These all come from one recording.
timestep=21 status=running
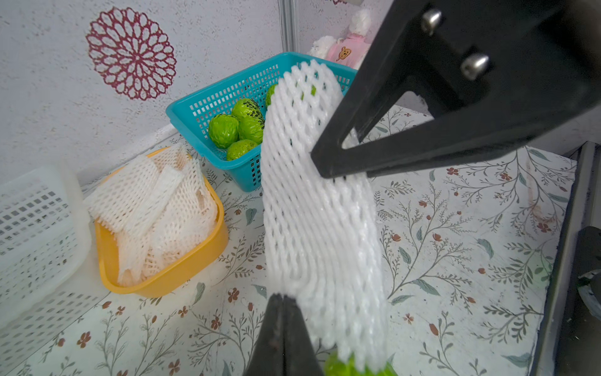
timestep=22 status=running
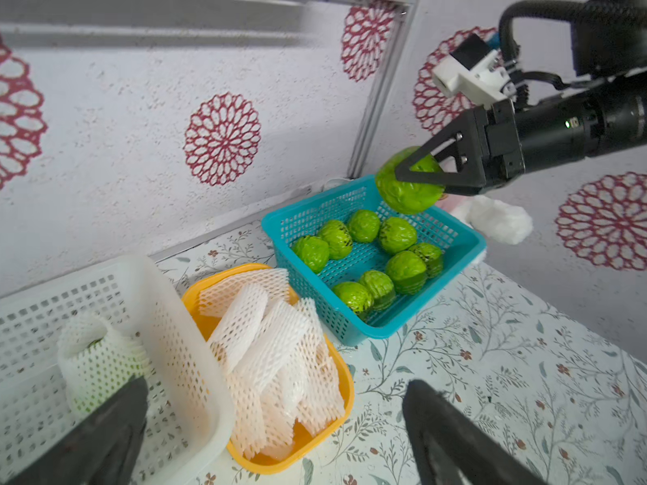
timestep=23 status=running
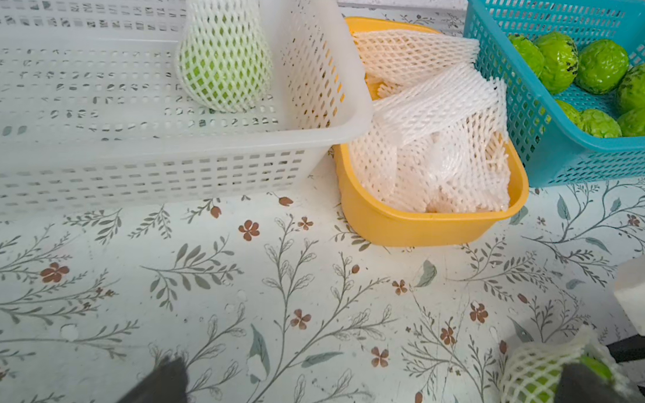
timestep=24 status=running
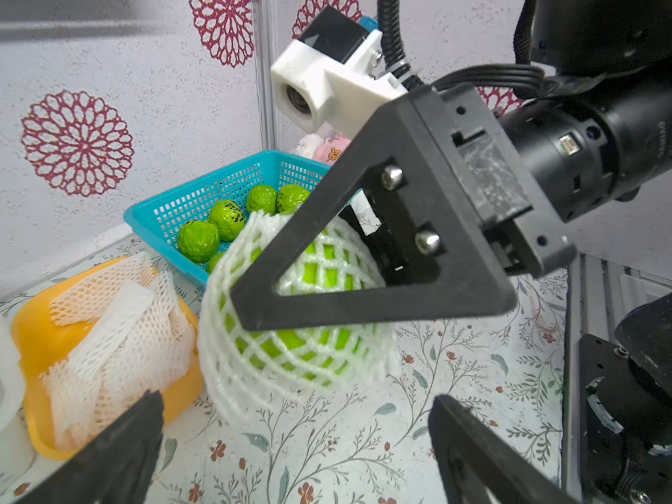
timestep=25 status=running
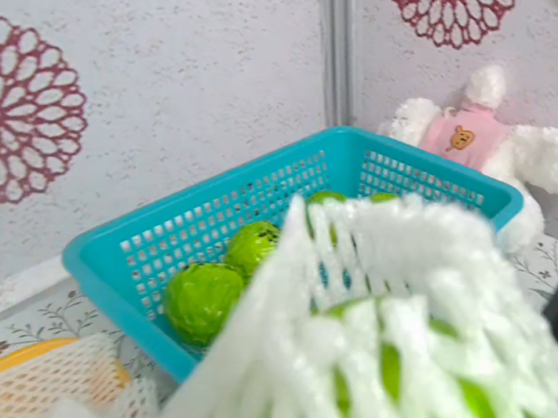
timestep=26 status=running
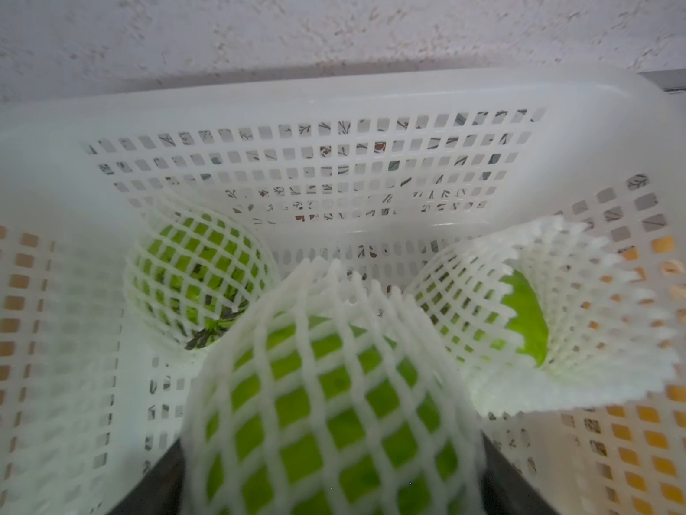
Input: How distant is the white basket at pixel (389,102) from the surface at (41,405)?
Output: approx. 23.1 centimeters
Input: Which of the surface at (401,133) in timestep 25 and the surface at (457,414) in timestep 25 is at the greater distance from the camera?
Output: the surface at (401,133) in timestep 25
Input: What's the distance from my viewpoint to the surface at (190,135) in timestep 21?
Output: approx. 35.4 centimeters
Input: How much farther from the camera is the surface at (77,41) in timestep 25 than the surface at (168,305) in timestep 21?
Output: 30.0 centimeters
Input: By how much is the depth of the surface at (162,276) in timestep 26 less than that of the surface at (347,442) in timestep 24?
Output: 15.2 centimeters
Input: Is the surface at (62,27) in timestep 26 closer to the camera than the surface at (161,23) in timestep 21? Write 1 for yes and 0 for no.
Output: 1
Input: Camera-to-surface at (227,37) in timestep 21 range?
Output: approx. 58.7 centimeters
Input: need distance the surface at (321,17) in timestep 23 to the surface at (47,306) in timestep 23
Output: approx. 27.8 centimeters
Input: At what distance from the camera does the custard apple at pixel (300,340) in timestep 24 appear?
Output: approx. 9.9 centimeters
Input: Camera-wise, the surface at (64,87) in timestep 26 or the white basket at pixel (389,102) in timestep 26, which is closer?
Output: the white basket at pixel (389,102) in timestep 26
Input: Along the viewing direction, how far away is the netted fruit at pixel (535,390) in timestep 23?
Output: approx. 24.7 centimeters
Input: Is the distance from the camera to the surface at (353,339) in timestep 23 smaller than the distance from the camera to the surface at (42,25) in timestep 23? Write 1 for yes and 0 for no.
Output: 1
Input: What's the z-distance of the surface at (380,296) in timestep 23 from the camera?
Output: approx. 30.9 centimeters
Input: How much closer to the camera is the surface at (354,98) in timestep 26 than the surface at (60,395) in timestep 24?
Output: 11.0 centimeters
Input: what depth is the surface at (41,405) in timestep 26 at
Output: approx. 14.9 centimeters
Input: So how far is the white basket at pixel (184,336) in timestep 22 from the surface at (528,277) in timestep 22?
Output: approx. 72.4 centimeters
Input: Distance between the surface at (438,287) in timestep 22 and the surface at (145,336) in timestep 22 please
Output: approx. 43.1 centimeters
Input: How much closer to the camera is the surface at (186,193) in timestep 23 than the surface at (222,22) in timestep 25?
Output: 37.4 centimeters
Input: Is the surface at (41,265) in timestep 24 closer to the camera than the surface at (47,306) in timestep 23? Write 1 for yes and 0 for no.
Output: 0
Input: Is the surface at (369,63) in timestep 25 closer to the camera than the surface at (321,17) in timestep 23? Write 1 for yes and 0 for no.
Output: 0
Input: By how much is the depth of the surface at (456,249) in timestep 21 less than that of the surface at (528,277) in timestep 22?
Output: 39.6 centimeters
